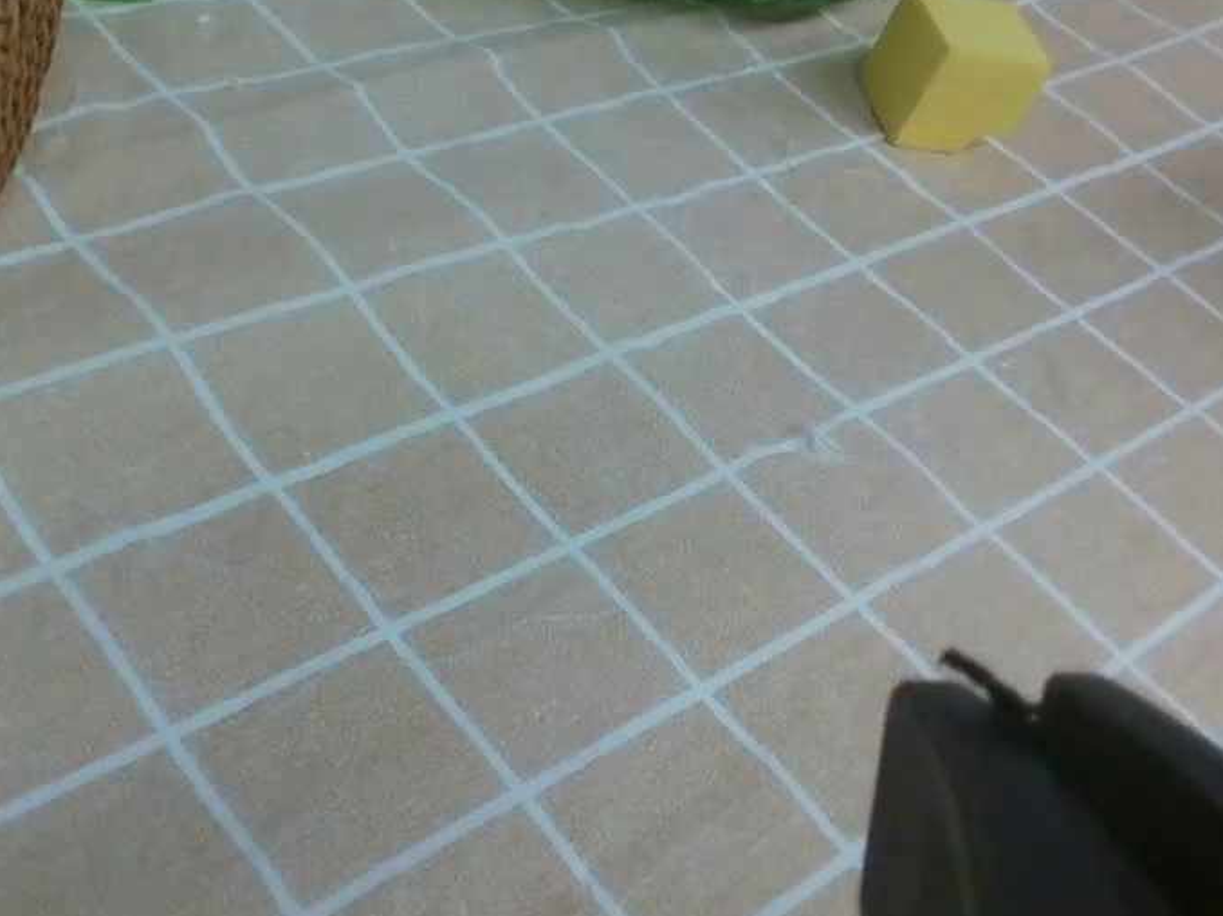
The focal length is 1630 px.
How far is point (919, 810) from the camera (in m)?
0.108
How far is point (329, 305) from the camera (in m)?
0.375
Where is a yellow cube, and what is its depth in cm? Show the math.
Pixel: (956, 65)
Endpoints: (908, 149), (997, 0)
Size in the image = sqrt((997 - 908)^2 + (149 - 0)^2) = 174 px
True size ≈ 5.3 cm
Distance from the camera = focal length * true size / size in the image = 1630 * 5.3 / 174 = 49.6 cm
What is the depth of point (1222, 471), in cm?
42.0
